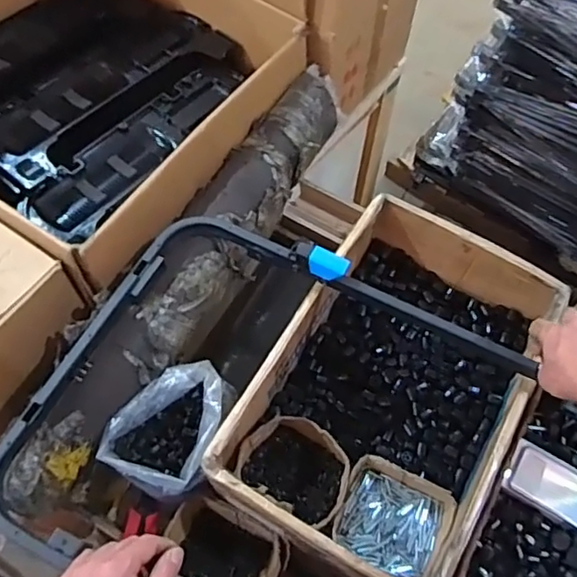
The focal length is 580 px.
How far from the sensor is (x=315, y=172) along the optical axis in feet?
5.055

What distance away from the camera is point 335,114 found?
1081 millimetres

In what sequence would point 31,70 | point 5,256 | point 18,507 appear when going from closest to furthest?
point 18,507
point 5,256
point 31,70

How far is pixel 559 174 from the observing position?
1593mm

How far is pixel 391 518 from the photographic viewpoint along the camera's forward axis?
83.8cm

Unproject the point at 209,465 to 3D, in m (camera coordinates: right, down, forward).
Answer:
(-0.100, 0.228, 0.742)

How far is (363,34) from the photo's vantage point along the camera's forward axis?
1119 mm

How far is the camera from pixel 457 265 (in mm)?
972

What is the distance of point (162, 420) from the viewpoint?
85.8 centimetres

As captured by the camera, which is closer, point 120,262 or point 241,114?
point 120,262

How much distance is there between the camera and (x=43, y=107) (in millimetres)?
1031

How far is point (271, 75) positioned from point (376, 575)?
779 mm

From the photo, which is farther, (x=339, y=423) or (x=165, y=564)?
(x=339, y=423)

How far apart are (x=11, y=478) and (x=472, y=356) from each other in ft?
2.293

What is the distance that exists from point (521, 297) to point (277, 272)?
1.469 ft

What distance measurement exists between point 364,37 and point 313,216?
35.6 centimetres

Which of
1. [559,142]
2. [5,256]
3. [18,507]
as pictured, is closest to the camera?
[18,507]

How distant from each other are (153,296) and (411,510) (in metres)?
0.494

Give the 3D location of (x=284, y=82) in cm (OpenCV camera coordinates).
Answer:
(-0.4, -35.7, 102.6)

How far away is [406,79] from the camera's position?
248.2 centimetres

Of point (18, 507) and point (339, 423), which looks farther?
point (339, 423)

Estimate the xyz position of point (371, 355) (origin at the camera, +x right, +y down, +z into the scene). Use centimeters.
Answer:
(14.1, 11.3, 96.3)

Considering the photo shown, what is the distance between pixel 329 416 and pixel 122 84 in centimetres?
70.0
